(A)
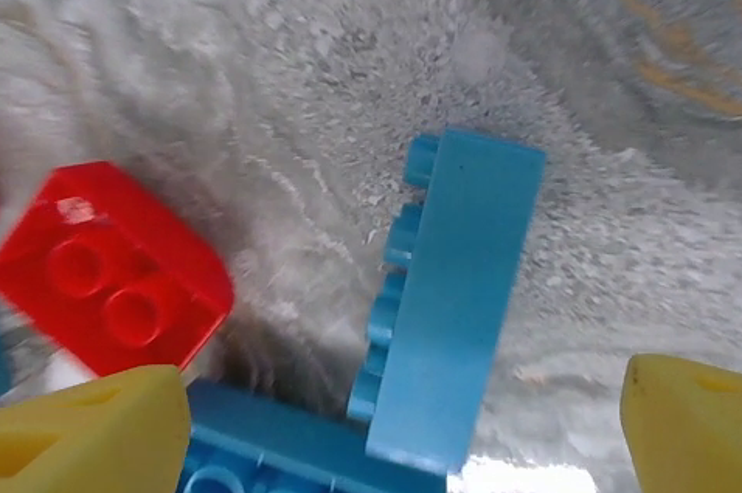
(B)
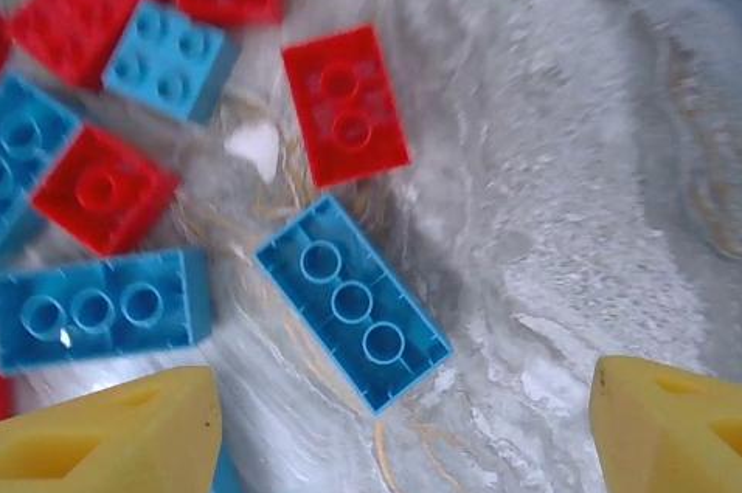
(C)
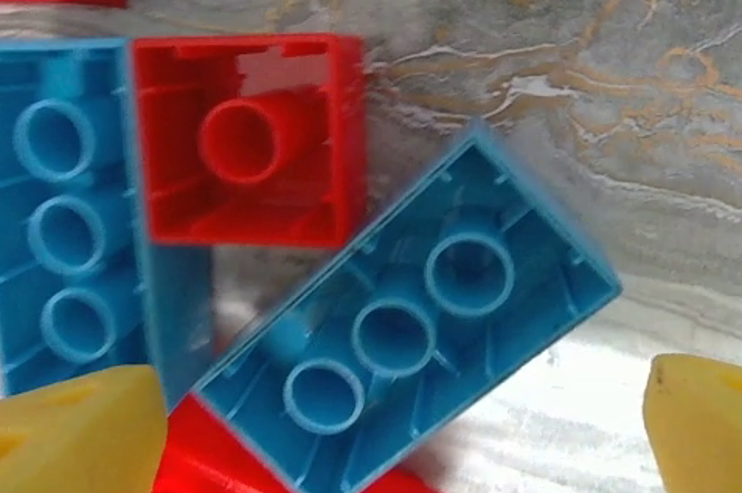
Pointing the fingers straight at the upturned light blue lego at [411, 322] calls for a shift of 0.1 cm right and 0.5 cm up.
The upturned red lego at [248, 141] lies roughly 4.5 cm from the fingertips.
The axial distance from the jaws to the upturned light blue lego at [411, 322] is 0.9 cm.
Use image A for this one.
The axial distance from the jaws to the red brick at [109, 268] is 3.7 cm.
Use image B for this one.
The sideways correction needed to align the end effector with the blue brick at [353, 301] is 1.5 cm left.
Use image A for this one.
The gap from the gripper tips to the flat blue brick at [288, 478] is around 5.6 cm.
